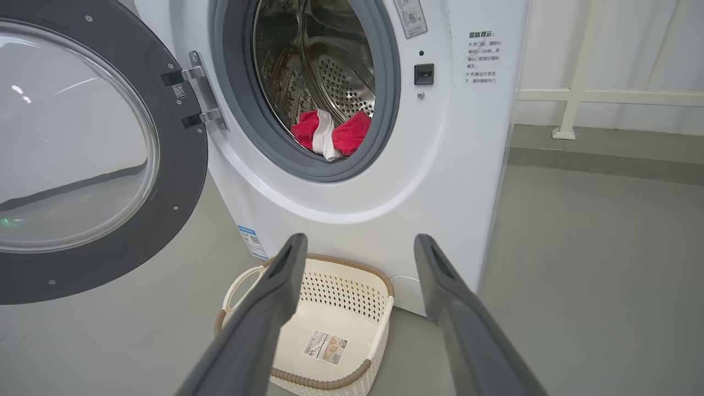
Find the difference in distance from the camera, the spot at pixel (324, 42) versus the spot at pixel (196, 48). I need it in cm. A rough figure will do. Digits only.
20
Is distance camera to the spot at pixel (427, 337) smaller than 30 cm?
no
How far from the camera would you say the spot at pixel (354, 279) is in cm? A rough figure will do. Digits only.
53
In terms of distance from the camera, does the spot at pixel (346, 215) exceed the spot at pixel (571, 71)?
no
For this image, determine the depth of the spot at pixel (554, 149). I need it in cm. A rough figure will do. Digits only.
88
